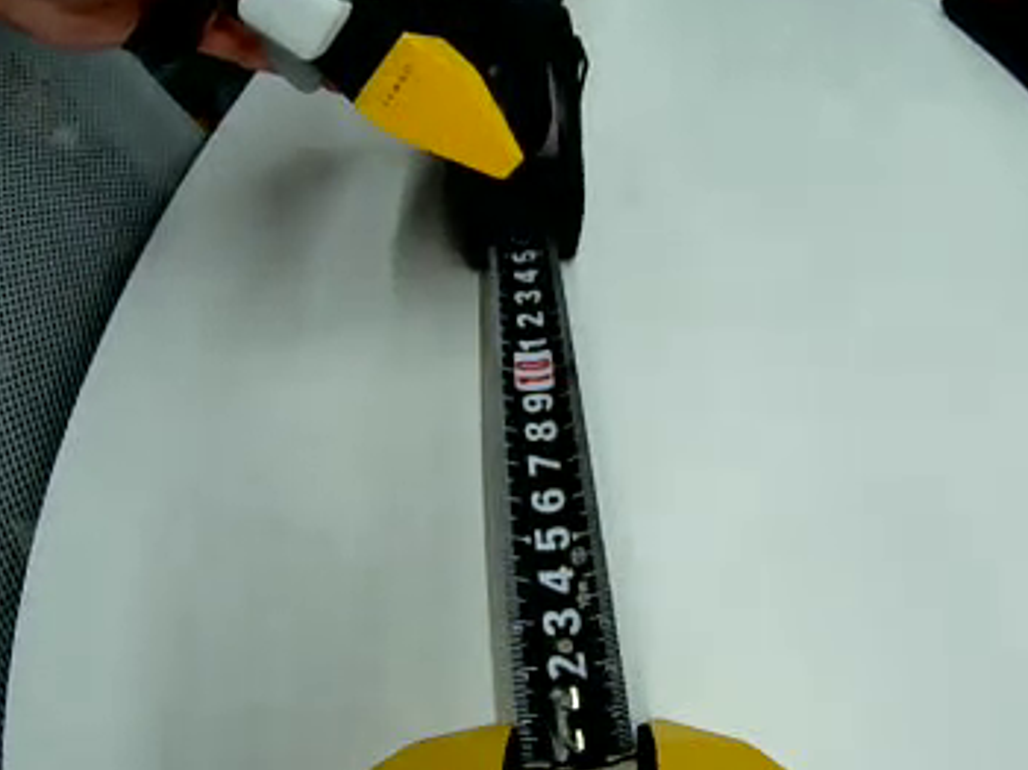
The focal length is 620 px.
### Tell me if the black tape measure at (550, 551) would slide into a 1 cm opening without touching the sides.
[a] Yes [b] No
[b]

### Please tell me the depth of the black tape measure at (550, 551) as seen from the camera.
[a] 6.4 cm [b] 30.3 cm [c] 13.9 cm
[c]

